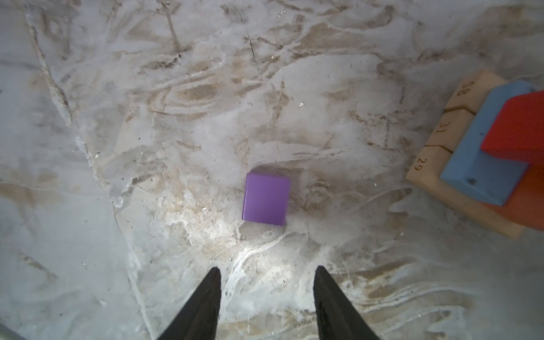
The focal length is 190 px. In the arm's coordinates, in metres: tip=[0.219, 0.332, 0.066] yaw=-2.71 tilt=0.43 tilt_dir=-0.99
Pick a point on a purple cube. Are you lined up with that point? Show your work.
Purple cube: at (265, 198)
Going straight down, the gripper lands at: (270, 237)
Gap right in the picture ≈ -0.003 m
Gap up in the picture ≈ 0.030 m
Picture right, in the arm's axes = (cos(yaw), sin(yaw)) = (cos(-2.71), sin(-2.71)) = (-0.908, -0.418)
Picture up, in the arm's axes = (-sin(yaw), cos(yaw)) = (0.418, -0.908)
Move = gap right × picture right + gap up × picture up = -0.003 × (-0.908, -0.418) + 0.030 × (0.418, -0.908) = (0.015, -0.026) m
New position = tip + move = (0.219, 0.332) + (0.015, -0.026) = (0.234, 0.306) m
Distance to move = √(0.015² + (-0.026)²) = 0.030 m
Lined up (within 0.02 m)? 0.030 ≥ 0.02, so no
